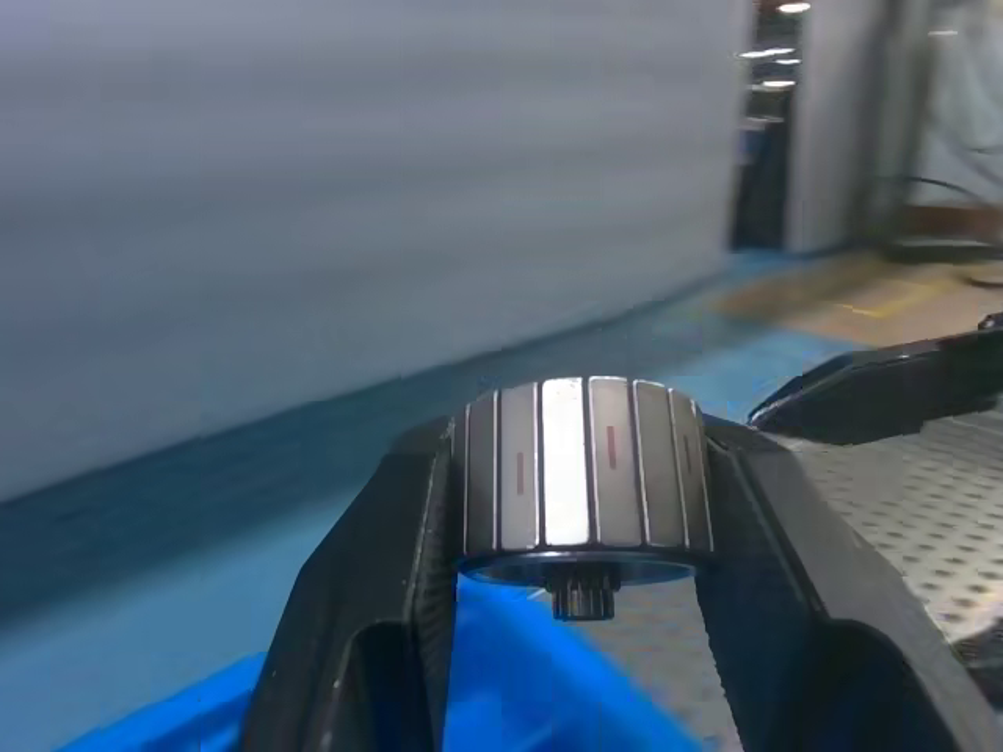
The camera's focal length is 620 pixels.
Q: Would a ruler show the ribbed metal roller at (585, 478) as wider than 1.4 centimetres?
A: yes
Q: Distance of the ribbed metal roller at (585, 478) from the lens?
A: Its depth is about 3.0 inches.
